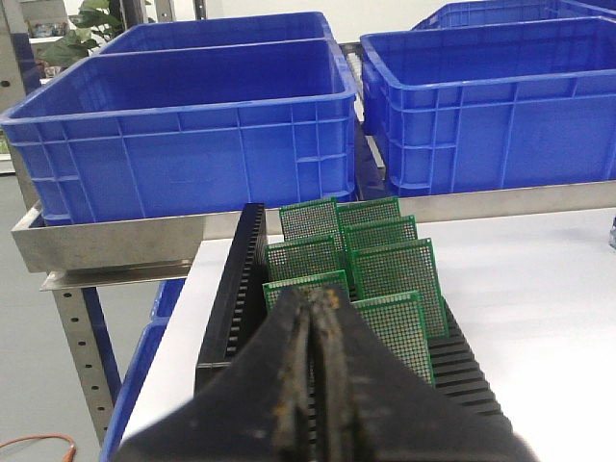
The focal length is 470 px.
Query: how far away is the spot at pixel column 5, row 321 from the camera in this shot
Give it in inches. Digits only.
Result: 63.5
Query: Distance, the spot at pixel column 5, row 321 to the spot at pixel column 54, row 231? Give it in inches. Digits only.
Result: 52.0
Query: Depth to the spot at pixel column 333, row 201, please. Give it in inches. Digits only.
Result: 17.6
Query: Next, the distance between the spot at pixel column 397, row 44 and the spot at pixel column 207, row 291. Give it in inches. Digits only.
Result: 20.2
